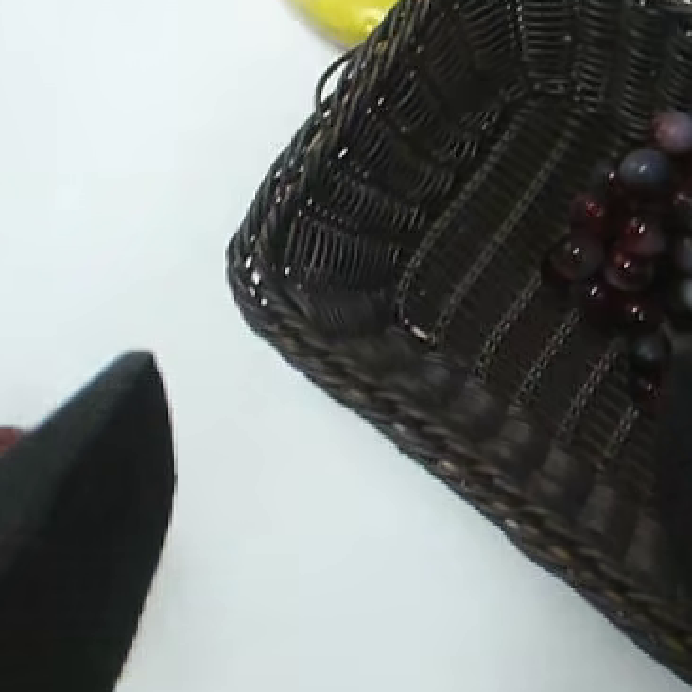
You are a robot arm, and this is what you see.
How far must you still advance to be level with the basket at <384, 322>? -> 0.246 m.
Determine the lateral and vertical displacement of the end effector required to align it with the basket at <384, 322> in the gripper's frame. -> Left 0.009 m; down 0.128 m.
